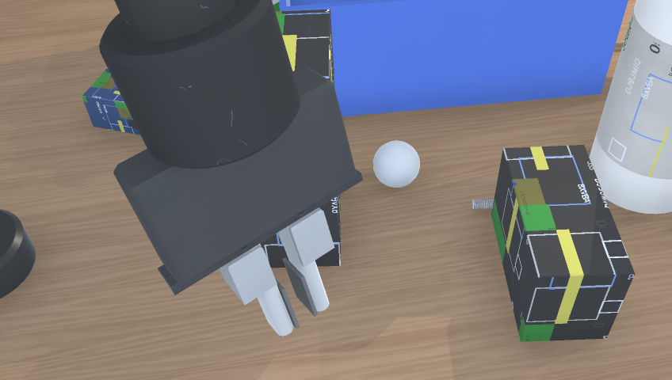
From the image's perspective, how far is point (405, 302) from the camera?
51.2cm

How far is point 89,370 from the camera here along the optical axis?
48.4 centimetres

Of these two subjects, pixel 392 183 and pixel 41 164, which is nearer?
pixel 392 183

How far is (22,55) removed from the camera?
2.495 feet

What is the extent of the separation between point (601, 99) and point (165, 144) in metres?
0.508

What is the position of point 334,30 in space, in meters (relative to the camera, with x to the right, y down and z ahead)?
(-0.002, -0.137, 0.593)

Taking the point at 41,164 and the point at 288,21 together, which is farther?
the point at 41,164

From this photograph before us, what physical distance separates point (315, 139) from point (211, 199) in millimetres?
57

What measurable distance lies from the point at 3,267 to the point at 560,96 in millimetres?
512

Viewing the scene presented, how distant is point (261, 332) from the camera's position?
499mm

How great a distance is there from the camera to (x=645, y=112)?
50.1 cm

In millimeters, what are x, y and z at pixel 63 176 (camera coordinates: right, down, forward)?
(-246, -13, 622)

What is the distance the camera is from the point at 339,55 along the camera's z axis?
613mm

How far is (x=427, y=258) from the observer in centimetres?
53.9

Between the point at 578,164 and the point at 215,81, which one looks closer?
the point at 215,81

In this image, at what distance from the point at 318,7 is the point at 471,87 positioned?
0.557ft

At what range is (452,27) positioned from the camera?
0.601 metres
